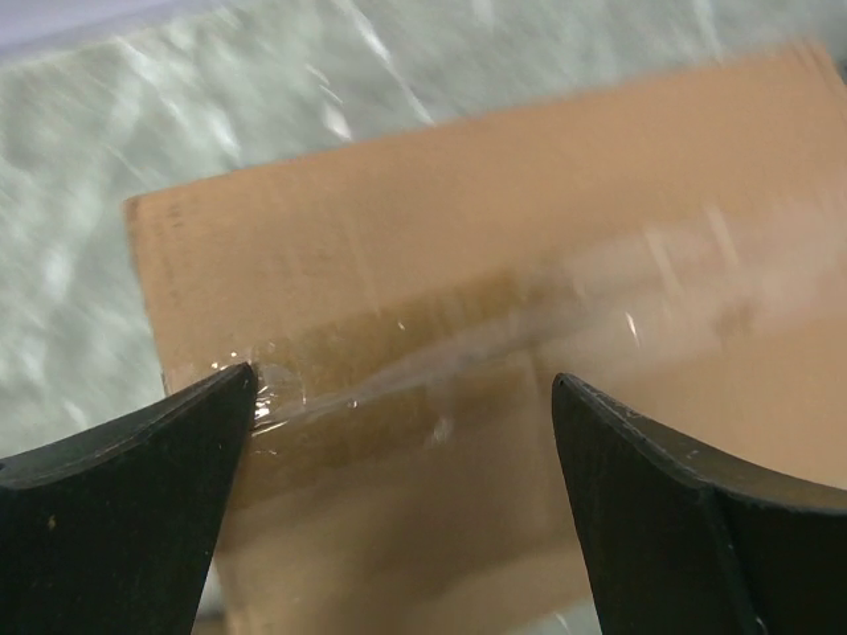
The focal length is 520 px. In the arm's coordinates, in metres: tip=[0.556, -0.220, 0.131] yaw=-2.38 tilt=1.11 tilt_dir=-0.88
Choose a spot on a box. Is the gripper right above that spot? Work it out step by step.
Box: at (637, 237)
Spot straight below the gripper: (401, 382)
Gap right in the image ≈ 0.078 m
Gap up in the image ≈ 0.051 m
Image right, in the arm's axes = (cos(yaw), sin(yaw)) = (cos(-2.38), sin(-2.38)) = (-0.724, -0.690)
Image up, in the arm's axes = (-sin(yaw), cos(yaw)) = (0.690, -0.724)
Move = gap right · image right + gap up · image up = 0.078 · (-0.724, -0.690) + 0.051 · (0.690, -0.724) = (-0.021, -0.091) m
New position = tip + move = (0.556, -0.220) + (-0.021, -0.091) = (0.535, -0.311) m
Distance to move = √((-0.021)² + (-0.091)²) = 0.093 m
Lined up (within 0.02 m)? 0.093 ≥ 0.02, so no
